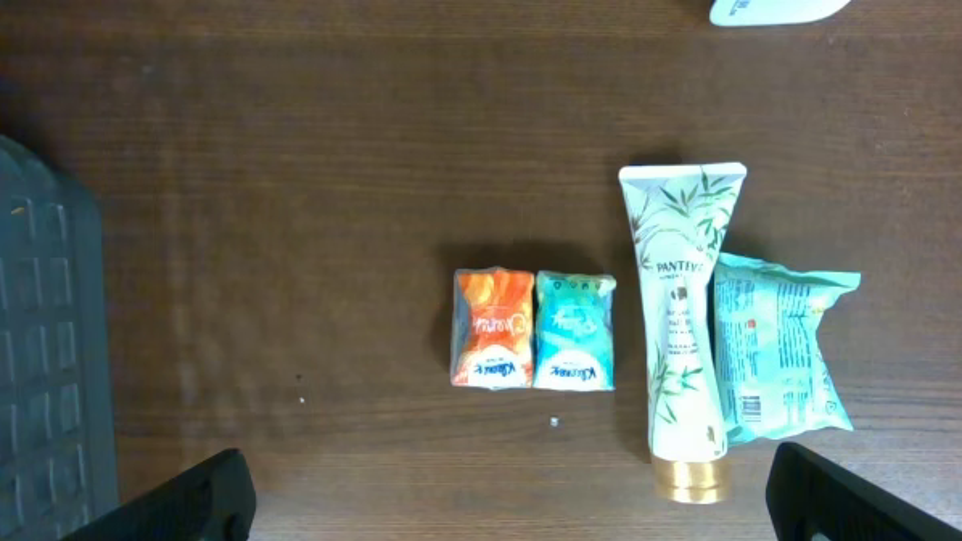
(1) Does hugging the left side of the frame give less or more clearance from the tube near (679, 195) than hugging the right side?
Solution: More
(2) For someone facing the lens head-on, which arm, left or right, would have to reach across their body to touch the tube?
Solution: Right
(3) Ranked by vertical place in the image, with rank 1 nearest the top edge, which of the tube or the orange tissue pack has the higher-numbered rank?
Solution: The orange tissue pack
